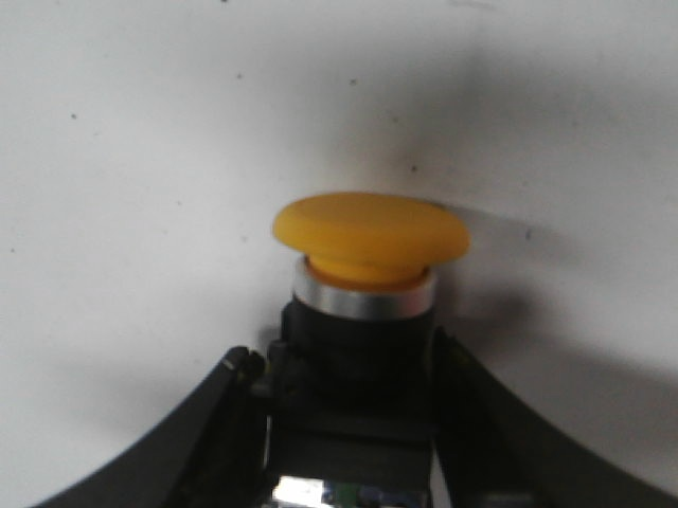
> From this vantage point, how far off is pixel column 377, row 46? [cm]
11.1
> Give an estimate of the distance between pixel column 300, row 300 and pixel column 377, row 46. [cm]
5.6
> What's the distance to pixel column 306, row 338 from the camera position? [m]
0.098
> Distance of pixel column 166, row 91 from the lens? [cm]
11.7
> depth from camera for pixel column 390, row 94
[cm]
11.3
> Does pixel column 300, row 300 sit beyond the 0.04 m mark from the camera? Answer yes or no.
yes
